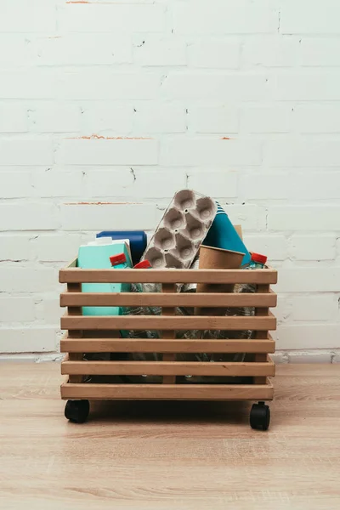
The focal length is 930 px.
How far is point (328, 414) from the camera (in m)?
1.896
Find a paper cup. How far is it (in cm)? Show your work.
Location: (217, 263)
Endpoints: (207, 314), (222, 249)
Apparent size = √((222 - 207)² + (314 - 249)²) = 67 px
True size ≈ 13.0 cm
Distance = focal length × true size / apparent size = 930 × 13.0 / 67 = 180.4 cm
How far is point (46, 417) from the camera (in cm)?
187.9
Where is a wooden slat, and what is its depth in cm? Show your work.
Location: (168, 276)
Endpoints: (59, 274), (275, 276)
Apparent size = √((275 - 59)² + (276 - 274)²) = 216 px
True size ≈ 41.6 cm
Distance = focal length × true size / apparent size = 930 × 41.6 / 216 = 179.1 cm
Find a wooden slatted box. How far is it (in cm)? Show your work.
Location: (168, 342)
Endpoints: (65, 335), (270, 337)
Apparent size = √((270 - 65)² + (337 - 335)²) = 205 px
True size ≈ 40.0 cm
Distance = focal length × true size / apparent size = 930 × 40.0 / 205 = 181.5 cm
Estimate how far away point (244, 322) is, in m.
1.810
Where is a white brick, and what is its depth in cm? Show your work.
Location: (111, 18)
Endpoints: (58, 18), (164, 18)
Apparent size = 164 - 58 = 106 px
True size ≈ 24.9 cm
Distance = focal length × true size / apparent size = 930 × 24.9 / 106 = 218.5 cm
